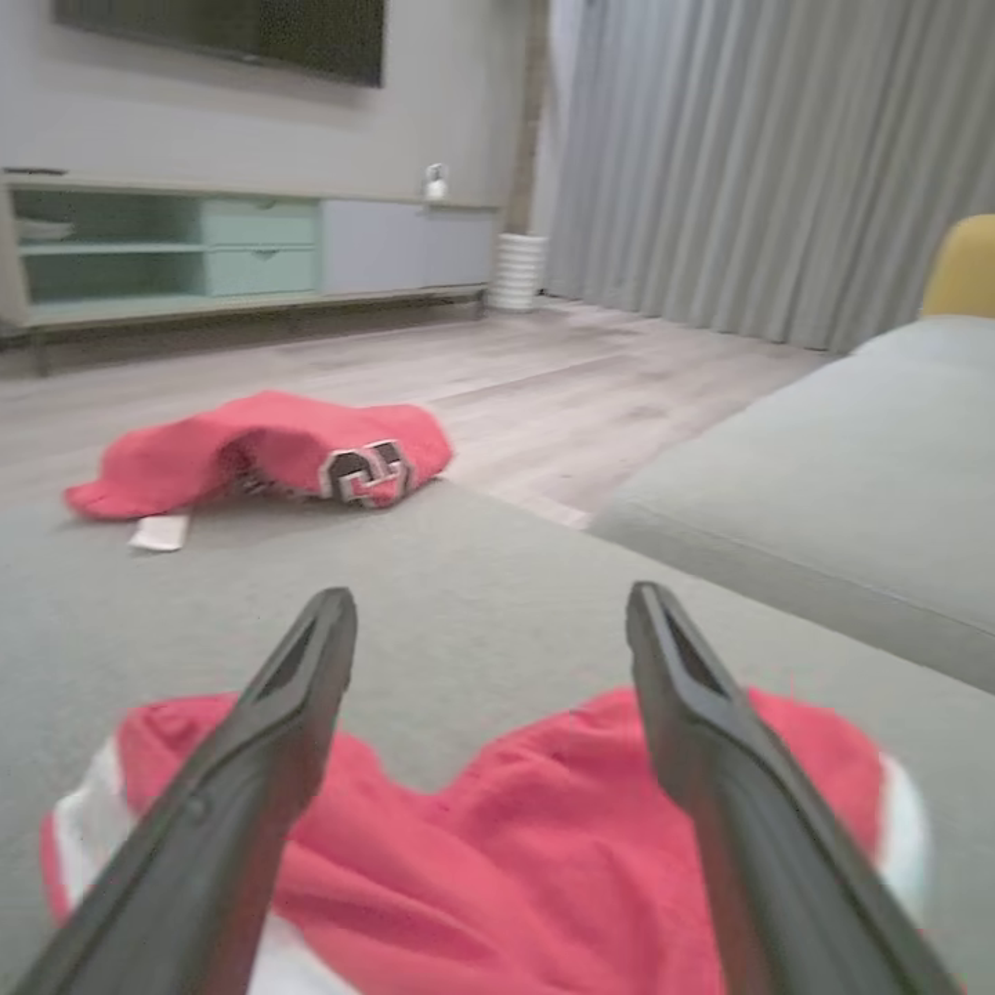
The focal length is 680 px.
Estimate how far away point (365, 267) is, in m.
2.603
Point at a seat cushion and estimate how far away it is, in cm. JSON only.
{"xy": [956, 509], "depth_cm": 58.3}
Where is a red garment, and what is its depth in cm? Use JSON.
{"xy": [293, 444], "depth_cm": 41.5}
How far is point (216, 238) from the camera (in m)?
2.113
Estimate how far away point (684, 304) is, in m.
3.786
